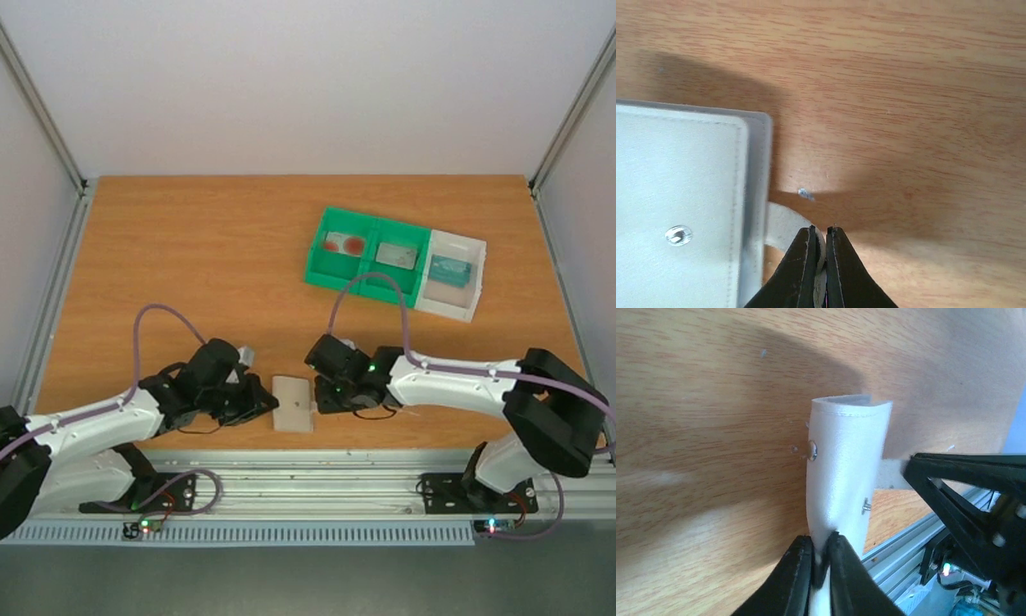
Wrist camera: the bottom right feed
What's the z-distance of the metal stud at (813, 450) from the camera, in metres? ~0.082 metres.
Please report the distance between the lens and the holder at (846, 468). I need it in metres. ~0.081 metres.
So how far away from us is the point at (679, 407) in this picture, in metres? ~0.084 metres.
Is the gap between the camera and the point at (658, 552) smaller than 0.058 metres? No.
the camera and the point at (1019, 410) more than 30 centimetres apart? Yes.
